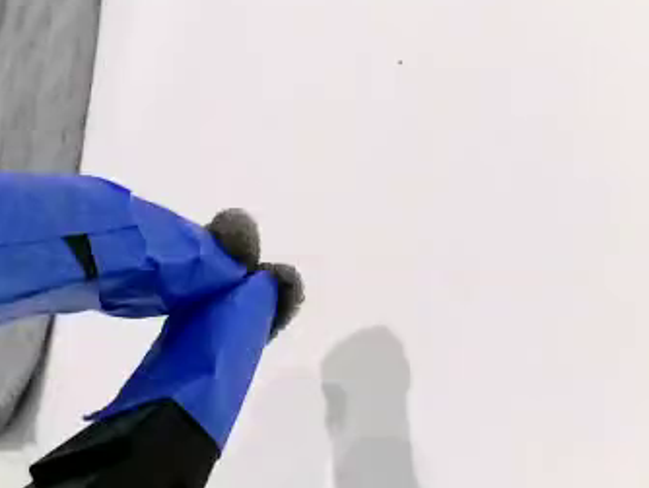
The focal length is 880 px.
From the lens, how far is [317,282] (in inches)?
6.57

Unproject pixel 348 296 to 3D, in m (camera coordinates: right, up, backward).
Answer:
(0.004, -0.009, -0.159)

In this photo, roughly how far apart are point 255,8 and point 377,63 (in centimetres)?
5.2

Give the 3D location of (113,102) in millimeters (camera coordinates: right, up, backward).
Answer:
(-61, 41, -253)

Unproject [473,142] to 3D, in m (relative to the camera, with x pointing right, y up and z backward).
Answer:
(0.025, 0.017, -0.145)

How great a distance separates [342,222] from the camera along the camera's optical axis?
165 mm

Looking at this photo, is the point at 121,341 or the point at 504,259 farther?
the point at 121,341

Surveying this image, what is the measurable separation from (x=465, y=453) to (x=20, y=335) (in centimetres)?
15.8

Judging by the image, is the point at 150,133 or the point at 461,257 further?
the point at 150,133

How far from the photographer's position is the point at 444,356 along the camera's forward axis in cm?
14.0

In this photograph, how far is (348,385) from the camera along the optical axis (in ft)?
0.506

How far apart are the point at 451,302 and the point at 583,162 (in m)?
0.031

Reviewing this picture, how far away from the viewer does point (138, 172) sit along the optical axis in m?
0.231

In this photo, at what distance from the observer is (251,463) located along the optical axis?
16.9cm

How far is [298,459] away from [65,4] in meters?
0.206

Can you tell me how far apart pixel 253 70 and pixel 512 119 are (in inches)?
3.15

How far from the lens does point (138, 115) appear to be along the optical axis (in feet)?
0.785

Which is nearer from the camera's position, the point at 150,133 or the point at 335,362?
the point at 335,362

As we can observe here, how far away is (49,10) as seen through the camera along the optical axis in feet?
1.022

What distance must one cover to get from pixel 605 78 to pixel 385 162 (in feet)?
0.147

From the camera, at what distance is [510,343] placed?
0.131m
